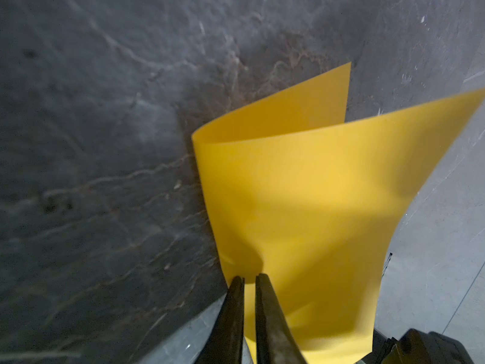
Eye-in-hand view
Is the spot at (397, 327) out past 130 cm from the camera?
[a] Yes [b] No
[b]
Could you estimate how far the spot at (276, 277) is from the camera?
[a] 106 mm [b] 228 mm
[a]
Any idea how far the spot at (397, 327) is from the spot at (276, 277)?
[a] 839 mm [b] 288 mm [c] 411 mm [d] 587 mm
[a]
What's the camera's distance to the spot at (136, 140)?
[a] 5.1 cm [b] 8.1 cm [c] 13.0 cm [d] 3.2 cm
[a]
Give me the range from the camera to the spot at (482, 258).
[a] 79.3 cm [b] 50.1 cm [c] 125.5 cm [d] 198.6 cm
[b]
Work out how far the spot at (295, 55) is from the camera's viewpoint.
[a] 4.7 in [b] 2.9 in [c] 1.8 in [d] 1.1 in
[b]
